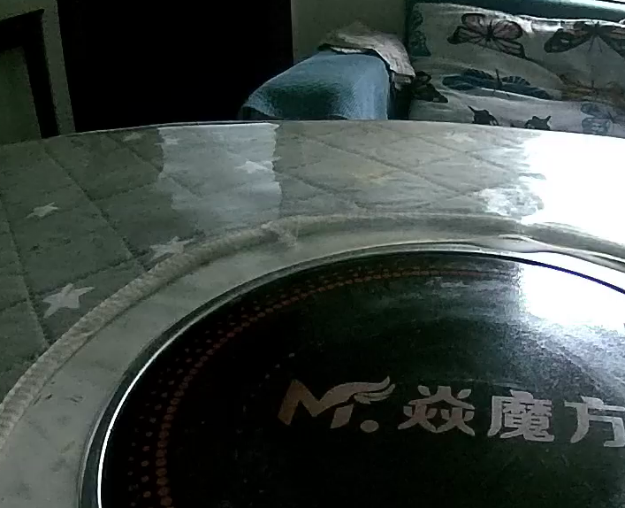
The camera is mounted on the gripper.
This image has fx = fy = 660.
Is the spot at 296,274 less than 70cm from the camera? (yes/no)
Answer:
yes
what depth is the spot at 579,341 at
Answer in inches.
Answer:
That's 9.1in.
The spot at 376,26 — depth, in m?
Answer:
Roughly 1.911m.
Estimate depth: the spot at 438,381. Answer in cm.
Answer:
The camera is 21.5cm from the spot at 438,381.
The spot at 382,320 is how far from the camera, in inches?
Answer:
Depth: 9.9in.
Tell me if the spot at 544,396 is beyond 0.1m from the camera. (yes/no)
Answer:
yes
